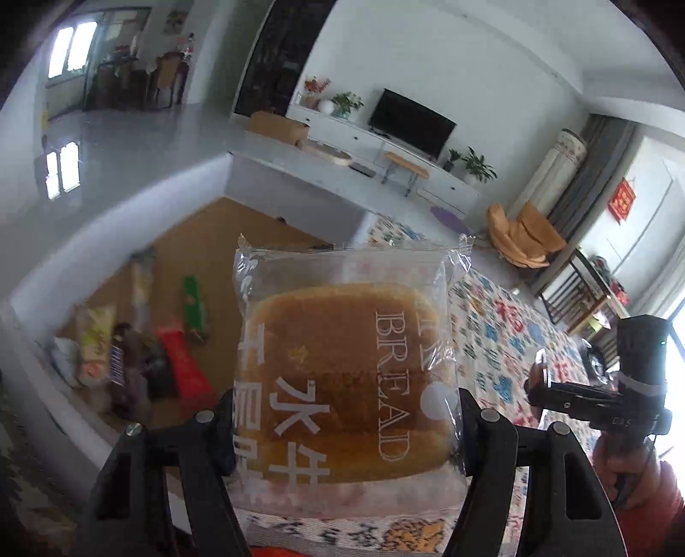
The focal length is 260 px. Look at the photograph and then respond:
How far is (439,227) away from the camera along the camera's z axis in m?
2.265

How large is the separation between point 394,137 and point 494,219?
1467mm

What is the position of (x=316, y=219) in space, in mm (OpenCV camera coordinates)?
(-55, -138, 469)

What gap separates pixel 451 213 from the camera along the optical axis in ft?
8.874

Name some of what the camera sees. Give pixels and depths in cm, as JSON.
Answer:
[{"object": "open white box", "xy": [129, 202], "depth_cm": 23.9}]

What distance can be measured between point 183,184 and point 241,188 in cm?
13.9

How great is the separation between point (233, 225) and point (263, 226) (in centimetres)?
5.8

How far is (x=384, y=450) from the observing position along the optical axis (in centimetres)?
6.8

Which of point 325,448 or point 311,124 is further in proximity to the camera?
point 311,124

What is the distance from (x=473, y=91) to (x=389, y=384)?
3.174 metres

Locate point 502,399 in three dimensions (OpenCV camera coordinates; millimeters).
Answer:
(285, 192, 395)

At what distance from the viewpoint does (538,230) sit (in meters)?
1.990

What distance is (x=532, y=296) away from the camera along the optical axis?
2180 mm

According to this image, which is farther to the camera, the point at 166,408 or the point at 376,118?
the point at 376,118

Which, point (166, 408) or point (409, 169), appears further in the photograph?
point (409, 169)

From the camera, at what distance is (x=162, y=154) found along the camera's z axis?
1.518 meters

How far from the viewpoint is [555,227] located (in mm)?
2042

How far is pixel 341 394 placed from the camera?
0.251 ft
